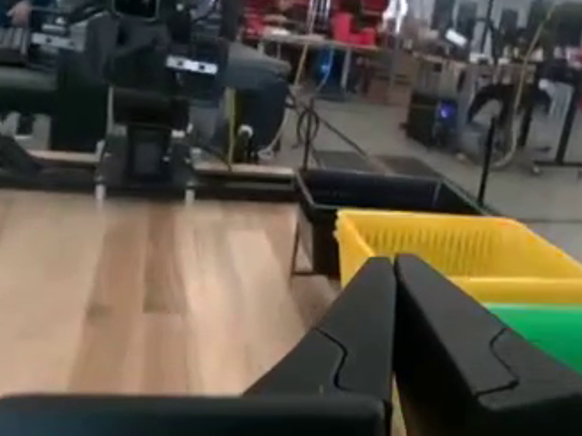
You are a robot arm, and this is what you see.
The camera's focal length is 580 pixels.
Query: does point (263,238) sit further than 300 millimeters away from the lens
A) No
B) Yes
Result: B
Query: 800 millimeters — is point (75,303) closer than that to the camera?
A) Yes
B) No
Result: A
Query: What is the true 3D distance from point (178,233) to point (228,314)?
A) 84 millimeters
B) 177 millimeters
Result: B
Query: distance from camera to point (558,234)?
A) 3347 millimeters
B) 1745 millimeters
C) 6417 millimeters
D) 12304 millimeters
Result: A
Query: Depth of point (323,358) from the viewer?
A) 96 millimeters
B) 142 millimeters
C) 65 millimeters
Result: C
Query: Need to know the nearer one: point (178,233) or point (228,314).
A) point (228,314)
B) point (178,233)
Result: A
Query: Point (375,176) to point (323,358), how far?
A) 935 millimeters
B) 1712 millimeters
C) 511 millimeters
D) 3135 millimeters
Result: C
